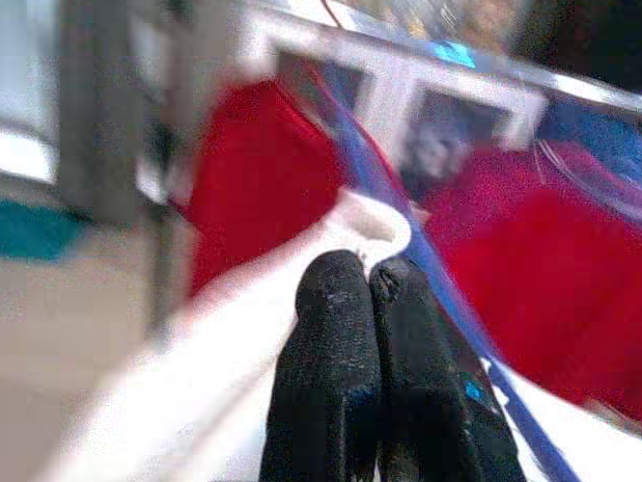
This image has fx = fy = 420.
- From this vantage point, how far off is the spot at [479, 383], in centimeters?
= 6.1
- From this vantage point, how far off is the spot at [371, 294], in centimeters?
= 7.9
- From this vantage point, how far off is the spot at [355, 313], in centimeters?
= 6.8
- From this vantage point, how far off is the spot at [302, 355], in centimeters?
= 6.3
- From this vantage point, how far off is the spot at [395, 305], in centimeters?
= 7.3
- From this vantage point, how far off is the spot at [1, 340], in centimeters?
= 91.8
